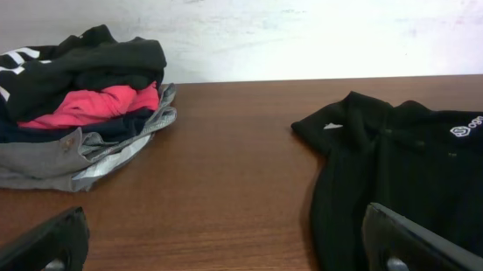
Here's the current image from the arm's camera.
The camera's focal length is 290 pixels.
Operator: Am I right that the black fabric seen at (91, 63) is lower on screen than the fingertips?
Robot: No.
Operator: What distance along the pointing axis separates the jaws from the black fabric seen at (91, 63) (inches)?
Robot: About 11.5 in.
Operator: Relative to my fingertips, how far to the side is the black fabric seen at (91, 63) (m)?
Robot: Left: 0.178 m.
